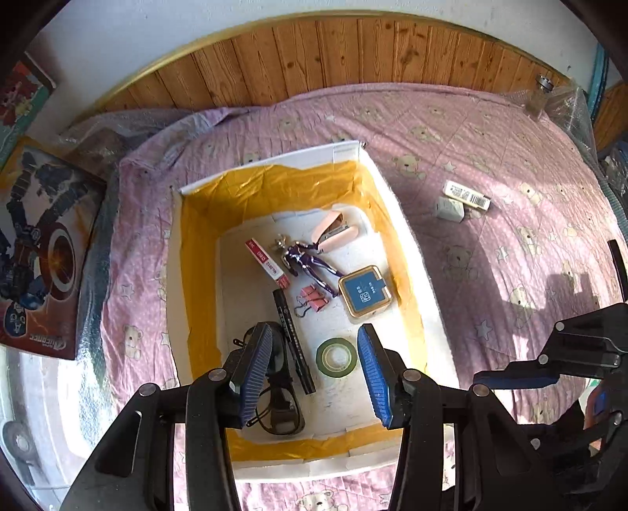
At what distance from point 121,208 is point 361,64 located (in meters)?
0.645

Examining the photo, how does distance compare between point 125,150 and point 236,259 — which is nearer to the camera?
point 236,259

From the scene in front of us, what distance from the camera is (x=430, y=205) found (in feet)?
1.114

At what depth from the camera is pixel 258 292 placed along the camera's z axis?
0.314m

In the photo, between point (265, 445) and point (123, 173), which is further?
point (123, 173)

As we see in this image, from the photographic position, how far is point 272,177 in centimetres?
27.0

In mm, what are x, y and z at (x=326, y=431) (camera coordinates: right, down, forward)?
(15, 196, 239)

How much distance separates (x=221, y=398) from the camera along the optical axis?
0.228 ft

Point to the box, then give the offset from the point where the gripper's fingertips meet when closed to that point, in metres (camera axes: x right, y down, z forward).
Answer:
(408, 243), offset (0.082, -0.055, 0.066)

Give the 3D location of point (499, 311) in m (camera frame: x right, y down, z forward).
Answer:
(0.263, 0.063, 0.264)

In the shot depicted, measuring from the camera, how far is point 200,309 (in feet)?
0.827

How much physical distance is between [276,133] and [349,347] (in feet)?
1.386

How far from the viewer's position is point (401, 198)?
0.351 metres

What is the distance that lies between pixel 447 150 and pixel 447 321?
332 millimetres

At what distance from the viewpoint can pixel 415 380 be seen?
0.073 metres

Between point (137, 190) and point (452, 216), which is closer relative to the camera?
point (452, 216)

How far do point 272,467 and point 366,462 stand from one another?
0.076 metres

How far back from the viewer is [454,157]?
0.376 m
